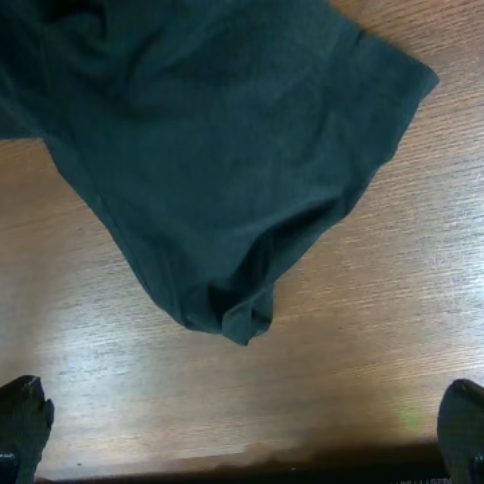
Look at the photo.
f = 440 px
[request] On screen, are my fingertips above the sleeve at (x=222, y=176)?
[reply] no
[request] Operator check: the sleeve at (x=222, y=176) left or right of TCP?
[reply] left
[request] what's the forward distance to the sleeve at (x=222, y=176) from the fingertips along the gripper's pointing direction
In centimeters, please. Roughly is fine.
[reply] 17
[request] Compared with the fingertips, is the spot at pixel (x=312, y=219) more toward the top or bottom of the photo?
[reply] top
